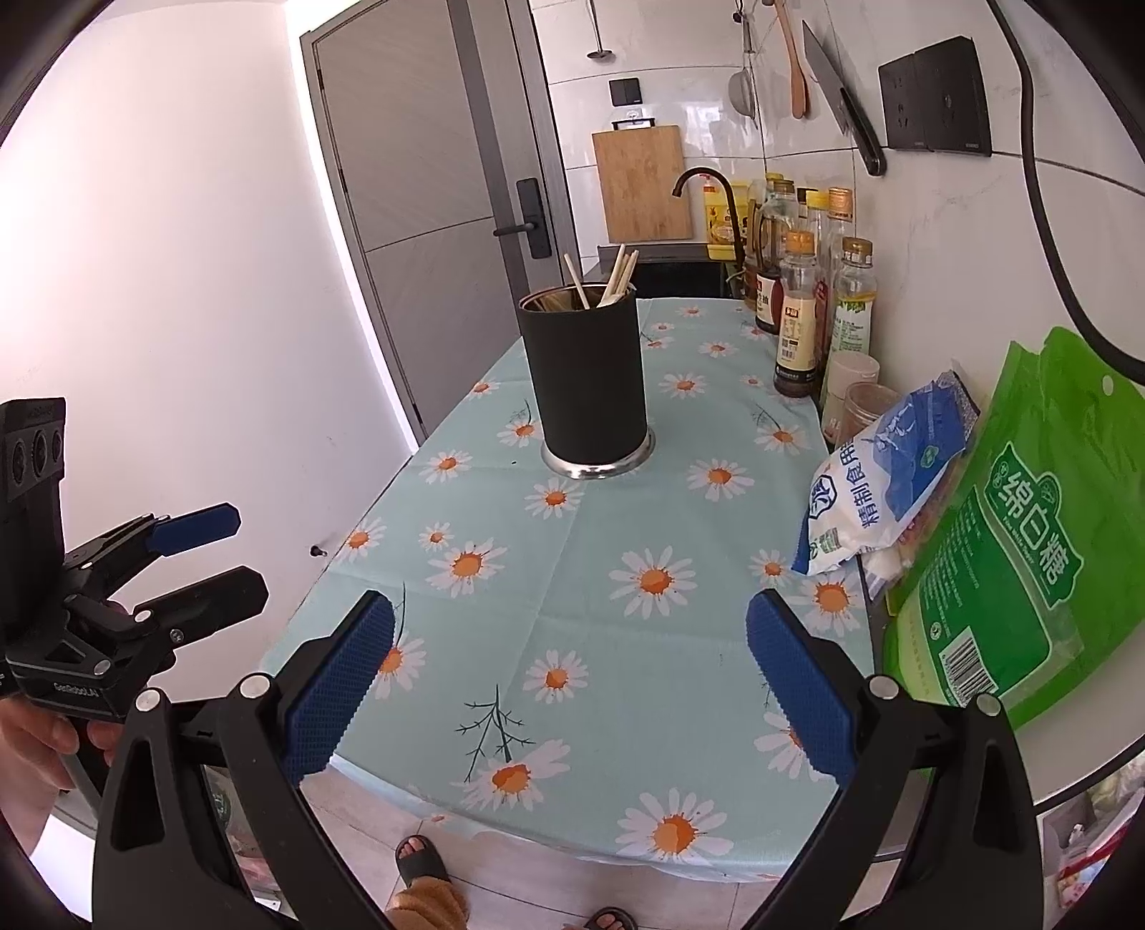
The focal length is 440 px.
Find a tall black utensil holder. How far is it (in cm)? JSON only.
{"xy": [586, 369], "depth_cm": 36.4}
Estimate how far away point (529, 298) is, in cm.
39.6
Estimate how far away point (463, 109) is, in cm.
103.3
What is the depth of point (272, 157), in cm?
100.4
